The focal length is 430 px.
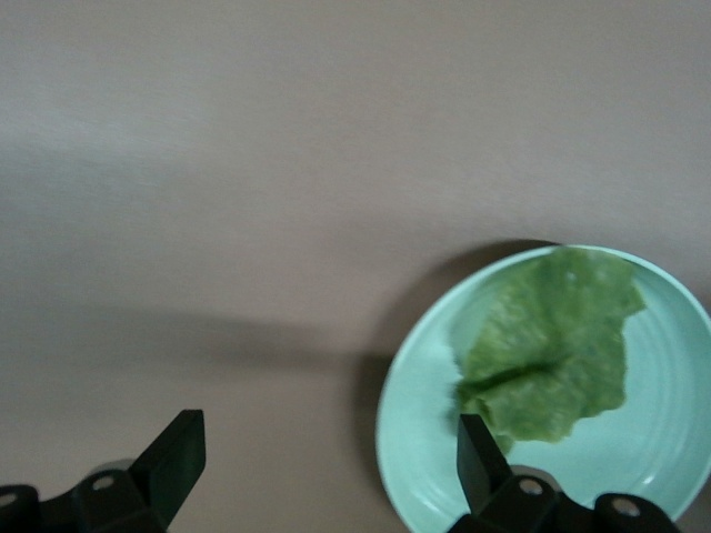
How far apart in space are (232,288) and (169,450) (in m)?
0.117

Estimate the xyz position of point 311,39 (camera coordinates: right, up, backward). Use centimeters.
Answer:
(-2.4, 11.7, -21.5)

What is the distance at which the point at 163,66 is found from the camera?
0.693 feet

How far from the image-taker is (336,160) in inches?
8.89

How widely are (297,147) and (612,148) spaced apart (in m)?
0.174

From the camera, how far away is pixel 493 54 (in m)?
0.224

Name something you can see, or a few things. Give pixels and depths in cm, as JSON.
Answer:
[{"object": "lettuce", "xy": [551, 345], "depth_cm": 22.7}, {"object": "mint plate", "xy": [657, 433], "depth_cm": 25.3}]

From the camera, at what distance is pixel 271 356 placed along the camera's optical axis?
0.240m

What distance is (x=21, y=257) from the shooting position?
0.220 meters

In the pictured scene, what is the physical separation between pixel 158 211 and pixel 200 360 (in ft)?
0.272

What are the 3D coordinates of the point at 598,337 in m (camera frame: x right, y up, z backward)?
(0.126, -0.035, -0.226)

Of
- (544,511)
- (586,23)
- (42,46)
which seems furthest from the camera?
(586,23)

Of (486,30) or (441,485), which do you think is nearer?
(486,30)

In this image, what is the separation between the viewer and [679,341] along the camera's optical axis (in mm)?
236

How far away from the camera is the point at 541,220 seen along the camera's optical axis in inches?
9.47

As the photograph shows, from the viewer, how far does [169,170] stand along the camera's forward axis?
219mm

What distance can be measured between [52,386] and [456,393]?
0.222 meters

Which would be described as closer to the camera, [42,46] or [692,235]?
[42,46]
